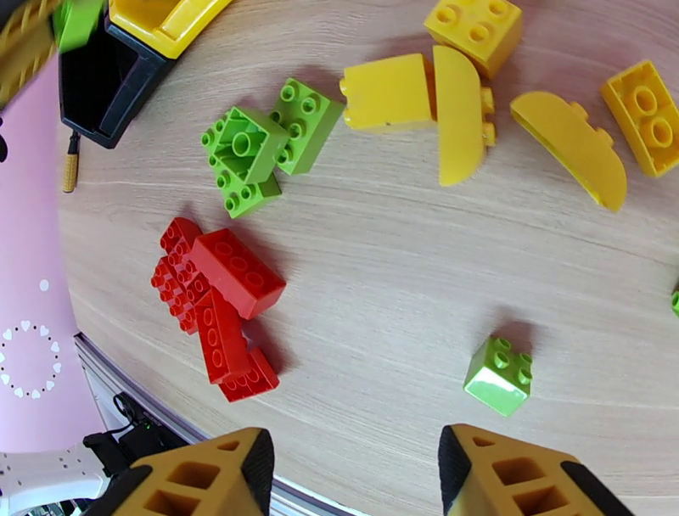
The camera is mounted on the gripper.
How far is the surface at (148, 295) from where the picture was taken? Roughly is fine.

around 0.33 metres

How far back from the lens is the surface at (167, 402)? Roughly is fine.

around 0.38 metres

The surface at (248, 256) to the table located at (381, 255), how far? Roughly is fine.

around 0.09 metres

